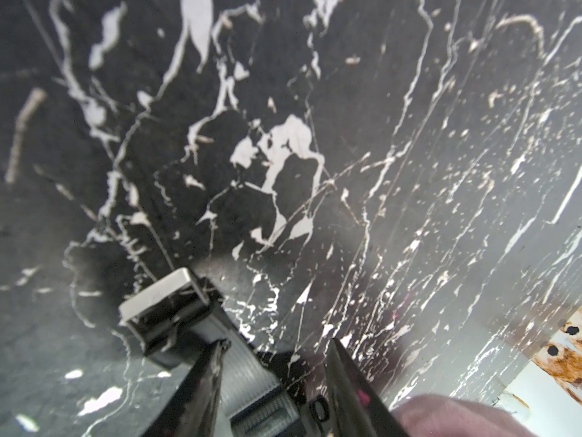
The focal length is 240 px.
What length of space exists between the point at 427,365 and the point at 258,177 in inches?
11.04

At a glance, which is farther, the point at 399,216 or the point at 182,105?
the point at 399,216

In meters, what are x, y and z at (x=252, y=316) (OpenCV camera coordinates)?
(-0.016, 0.036, 0.097)

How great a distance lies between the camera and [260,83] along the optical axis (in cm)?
6.0

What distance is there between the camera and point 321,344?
13.4 centimetres

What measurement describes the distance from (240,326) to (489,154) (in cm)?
14.1

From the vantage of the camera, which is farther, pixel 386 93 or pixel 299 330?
pixel 299 330

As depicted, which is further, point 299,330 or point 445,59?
point 299,330

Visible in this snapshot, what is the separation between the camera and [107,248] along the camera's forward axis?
0.058 m

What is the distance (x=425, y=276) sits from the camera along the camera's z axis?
160 millimetres

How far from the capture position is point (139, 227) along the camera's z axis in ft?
0.195

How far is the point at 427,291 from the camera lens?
17.3cm

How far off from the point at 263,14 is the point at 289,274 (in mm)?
76

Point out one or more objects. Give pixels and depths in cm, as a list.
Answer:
- strap [243, 382]: 10.3 cm

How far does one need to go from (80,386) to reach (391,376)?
9.18 inches

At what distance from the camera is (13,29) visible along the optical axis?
3.9cm

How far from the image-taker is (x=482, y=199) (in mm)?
145

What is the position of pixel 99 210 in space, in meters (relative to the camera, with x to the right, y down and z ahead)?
(-0.044, -0.002, 0.054)
